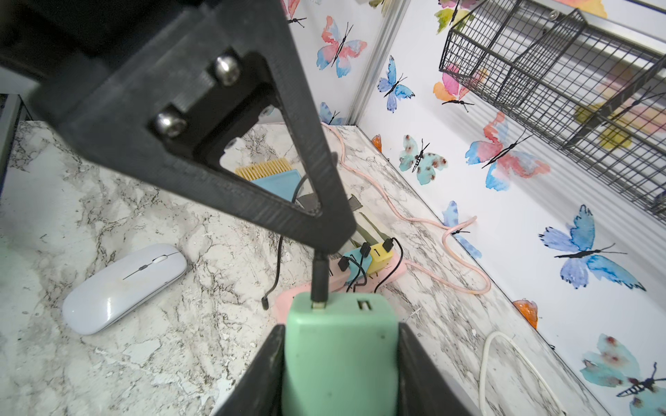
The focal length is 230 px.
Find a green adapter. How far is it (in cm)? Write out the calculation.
Pixel: (341, 340)
Edges: (284, 354), (397, 354)
Size in pixels = 397 − 284 = 113 px
Actual size ≈ 3.8 cm
Depth = focal length × actual size / size in pixels = 230 × 3.8 / 113 = 7.7 cm
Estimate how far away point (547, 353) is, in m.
0.428
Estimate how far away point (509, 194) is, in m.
0.487
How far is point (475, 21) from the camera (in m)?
0.469
